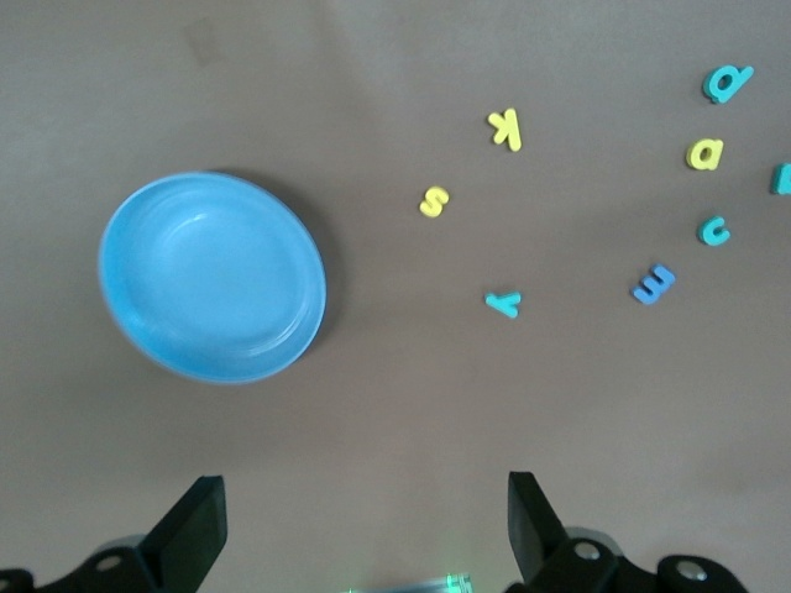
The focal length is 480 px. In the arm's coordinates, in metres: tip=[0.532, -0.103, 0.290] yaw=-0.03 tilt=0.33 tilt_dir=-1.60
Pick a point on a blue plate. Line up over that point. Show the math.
Blue plate: at (213, 281)
Going straight down, the gripper lands at: (386, 239)
Error right in the image ≈ -0.161 m
Error up in the image ≈ -0.035 m
Image right, in the arm's axes = (cos(yaw), sin(yaw)) = (cos(-0.03), sin(-0.03)) = (1.000, -0.030)
Image up, in the arm's axes = (-sin(yaw), cos(yaw)) = (0.030, 1.000)
Move = error right × image right + error up × image up = -0.161 × (1.000, -0.030) + (-0.035) × (0.030, 1.000) = (-0.162, -0.030) m
Target = tip + move = (0.532, -0.103) + (-0.162, -0.030) = (0.370, -0.133) m
Distance to move = √((-0.162)² + (-0.030)²) = 0.165 m
Already lined up (within 0.02 m)? 0.165 ≥ 0.02, so no
